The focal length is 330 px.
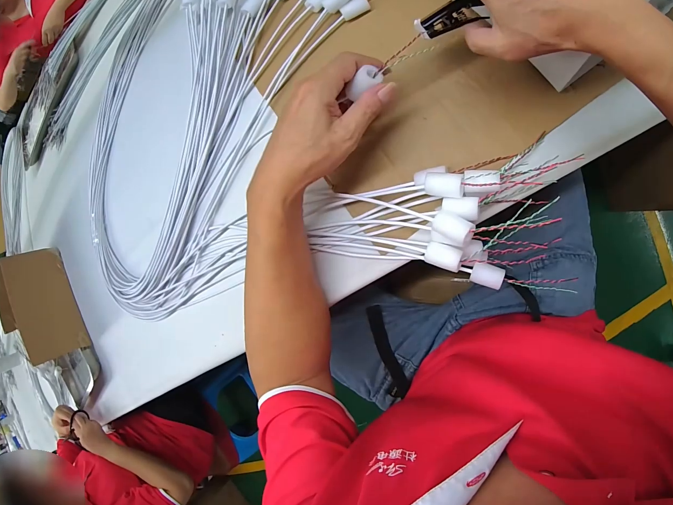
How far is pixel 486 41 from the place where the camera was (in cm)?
18.6

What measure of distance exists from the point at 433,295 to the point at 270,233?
0.410 metres

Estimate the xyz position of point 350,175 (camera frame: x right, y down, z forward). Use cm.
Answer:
(1.3, -8.2, 35.0)

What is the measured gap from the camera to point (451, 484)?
0.562 ft

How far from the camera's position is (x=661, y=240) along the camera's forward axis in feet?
2.436

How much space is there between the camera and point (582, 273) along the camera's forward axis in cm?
37.9

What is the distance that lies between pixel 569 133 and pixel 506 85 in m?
0.083

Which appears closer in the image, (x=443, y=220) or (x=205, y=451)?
(x=443, y=220)

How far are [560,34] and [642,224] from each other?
1082 millimetres

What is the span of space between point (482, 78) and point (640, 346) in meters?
1.212

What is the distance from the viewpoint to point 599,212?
32.15 inches

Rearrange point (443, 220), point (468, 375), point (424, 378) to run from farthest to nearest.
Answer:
point (424, 378)
point (468, 375)
point (443, 220)

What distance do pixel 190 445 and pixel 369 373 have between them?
0.660 meters

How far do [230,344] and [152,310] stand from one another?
0.511 feet

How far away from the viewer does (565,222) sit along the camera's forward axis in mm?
395

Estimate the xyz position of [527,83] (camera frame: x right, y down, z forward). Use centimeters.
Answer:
(18.9, -18.0, 26.9)

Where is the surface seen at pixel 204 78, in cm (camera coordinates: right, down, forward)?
(-18.5, -22.7, 37.2)

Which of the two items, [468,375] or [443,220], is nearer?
[443,220]

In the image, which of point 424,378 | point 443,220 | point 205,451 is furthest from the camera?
point 205,451

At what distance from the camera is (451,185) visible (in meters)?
0.274

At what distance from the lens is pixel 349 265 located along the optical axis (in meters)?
0.357

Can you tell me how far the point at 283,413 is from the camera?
29.7 cm
